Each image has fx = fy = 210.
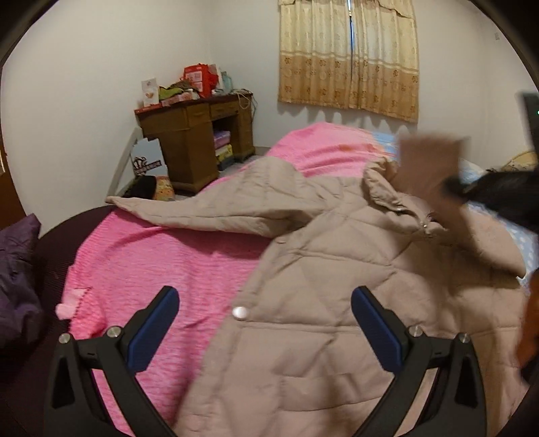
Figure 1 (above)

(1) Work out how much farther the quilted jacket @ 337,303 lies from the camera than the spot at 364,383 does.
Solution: About 5.3 cm
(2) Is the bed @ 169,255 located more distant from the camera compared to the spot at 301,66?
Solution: No
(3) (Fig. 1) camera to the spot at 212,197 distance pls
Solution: About 29.5 cm
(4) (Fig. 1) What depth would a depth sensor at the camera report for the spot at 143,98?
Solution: About 115.6 cm
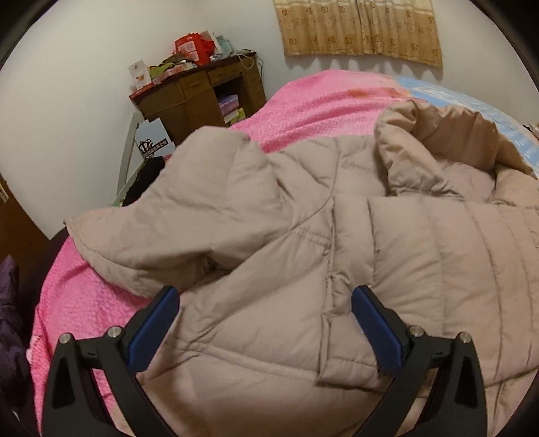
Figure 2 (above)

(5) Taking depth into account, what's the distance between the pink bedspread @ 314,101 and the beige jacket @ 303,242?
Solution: About 36.2 cm
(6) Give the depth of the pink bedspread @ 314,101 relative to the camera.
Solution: About 34.8 cm
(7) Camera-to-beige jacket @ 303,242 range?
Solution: About 11.3 cm
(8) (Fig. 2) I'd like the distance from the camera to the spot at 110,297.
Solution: About 14.3 cm
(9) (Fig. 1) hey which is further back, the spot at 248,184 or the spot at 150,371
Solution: The spot at 248,184
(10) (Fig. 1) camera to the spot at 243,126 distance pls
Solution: About 189.8 cm
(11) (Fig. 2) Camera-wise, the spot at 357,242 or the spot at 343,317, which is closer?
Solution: The spot at 343,317
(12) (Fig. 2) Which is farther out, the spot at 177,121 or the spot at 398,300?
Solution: The spot at 177,121
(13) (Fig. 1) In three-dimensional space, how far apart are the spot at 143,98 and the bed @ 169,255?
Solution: About 159.8 cm
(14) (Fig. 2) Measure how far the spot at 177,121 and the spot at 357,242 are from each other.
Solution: About 144.6 cm
